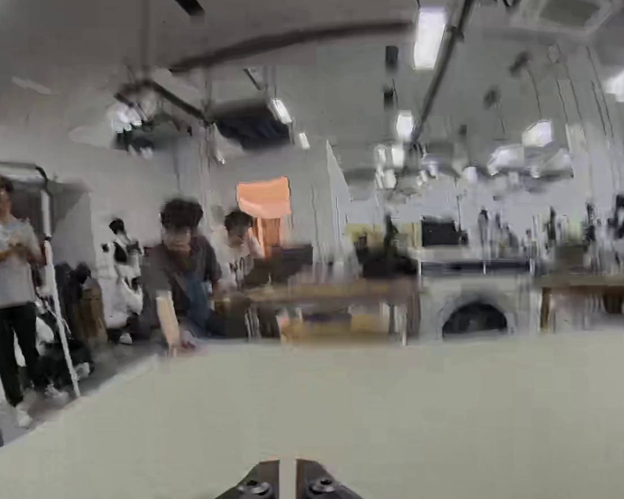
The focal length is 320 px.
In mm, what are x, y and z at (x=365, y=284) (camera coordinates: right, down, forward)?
(251, 158, 1493)

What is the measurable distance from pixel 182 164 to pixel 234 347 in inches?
228.16

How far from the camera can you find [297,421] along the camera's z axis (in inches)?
23.06

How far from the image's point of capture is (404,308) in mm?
1603

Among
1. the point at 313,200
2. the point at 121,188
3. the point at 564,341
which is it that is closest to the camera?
the point at 564,341

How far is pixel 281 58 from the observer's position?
6.295 m

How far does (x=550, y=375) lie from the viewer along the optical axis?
0.676 metres

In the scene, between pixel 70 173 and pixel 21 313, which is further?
pixel 70 173

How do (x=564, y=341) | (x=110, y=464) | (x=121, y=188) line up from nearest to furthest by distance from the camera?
(x=110, y=464) < (x=564, y=341) < (x=121, y=188)

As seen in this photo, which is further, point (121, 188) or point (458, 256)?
point (121, 188)

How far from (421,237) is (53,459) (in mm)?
7900

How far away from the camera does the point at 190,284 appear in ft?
5.515

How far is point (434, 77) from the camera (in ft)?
15.974

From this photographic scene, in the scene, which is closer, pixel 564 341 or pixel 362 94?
pixel 564 341

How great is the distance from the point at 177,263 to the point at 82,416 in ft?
3.834

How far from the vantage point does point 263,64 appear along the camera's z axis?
21.079ft

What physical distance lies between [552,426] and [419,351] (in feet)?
1.805

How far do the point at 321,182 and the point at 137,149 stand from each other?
370.0cm

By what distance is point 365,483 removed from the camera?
0.383m

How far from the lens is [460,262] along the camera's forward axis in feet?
4.660

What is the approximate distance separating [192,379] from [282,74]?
7.437 metres

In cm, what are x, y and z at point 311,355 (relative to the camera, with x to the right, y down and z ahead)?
(0.2, 34.5, 101.3)

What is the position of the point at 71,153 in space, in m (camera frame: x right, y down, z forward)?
(-3.467, -1.644, 3.862)
